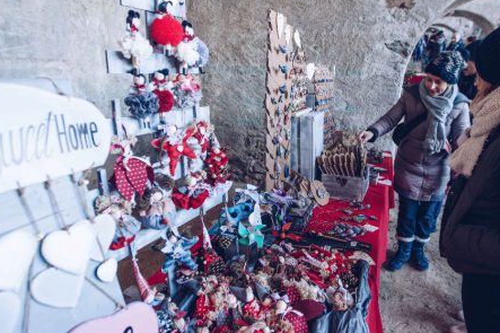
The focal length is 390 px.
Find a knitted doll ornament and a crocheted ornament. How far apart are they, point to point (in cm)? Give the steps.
Knitted doll ornament: at (134, 41), depth ~ 129.3 cm
Crocheted ornament: at (166, 28), depth ~ 140.4 cm
Gap across the image ~ 10.9 cm
Depth gap = 140.4 - 129.3 = 11.1 cm
Total distance = sqrt(gap across the image**2 + depth gap**2) = sqrt(10.9**2 + 11.1**2) = 15.6 cm
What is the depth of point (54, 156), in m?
0.96
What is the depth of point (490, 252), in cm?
125.5
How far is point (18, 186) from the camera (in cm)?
89.8
